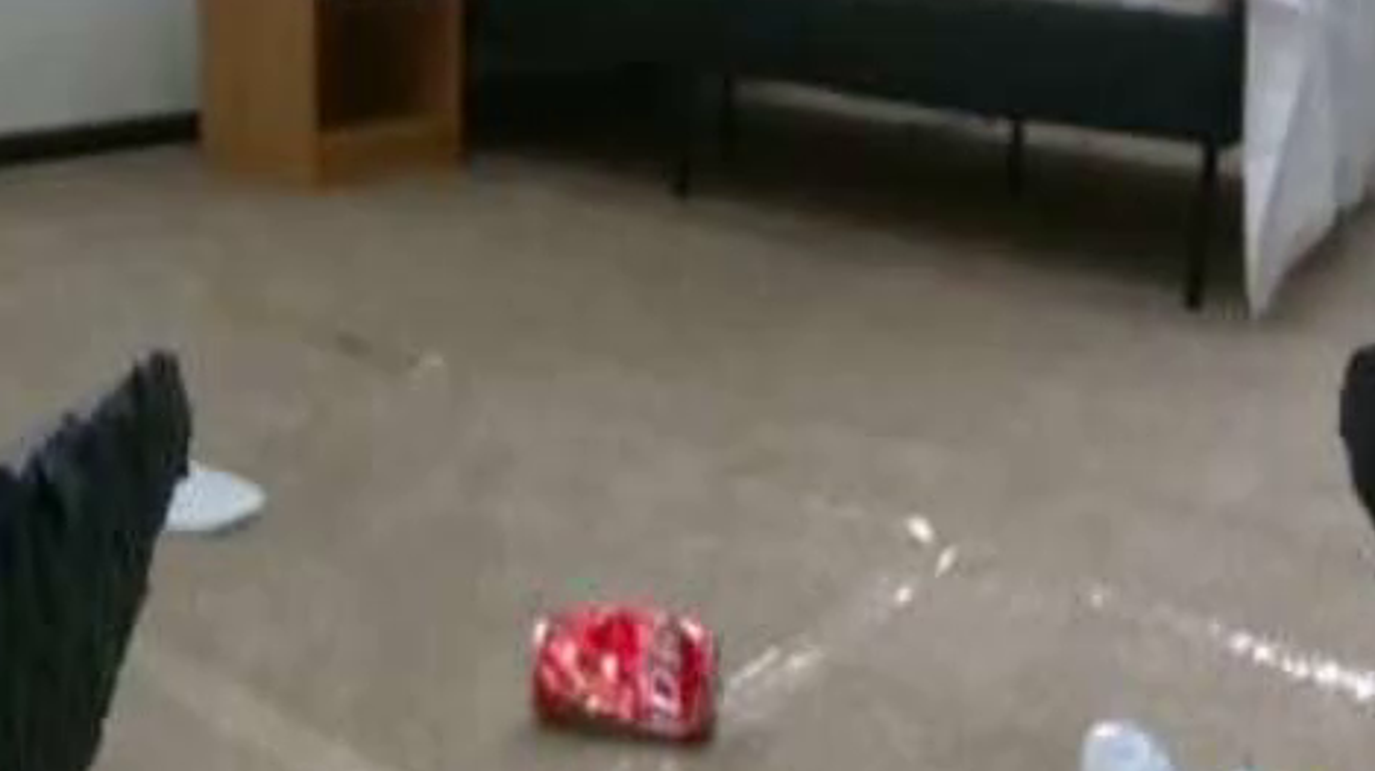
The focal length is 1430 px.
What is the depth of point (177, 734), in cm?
99.0
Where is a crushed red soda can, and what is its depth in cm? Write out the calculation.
Pixel: (620, 666)
Opposite edges: (534, 658), (717, 681)
Size in the image = √((717 − 534)² + (681 − 658)²) = 184 px
Actual size ≈ 13.2 cm
Distance from the camera = focal length × actual size / size in the image = 1430 × 13.2 / 184 = 102.6 cm
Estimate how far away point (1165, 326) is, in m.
2.04
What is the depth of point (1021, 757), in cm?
101.5
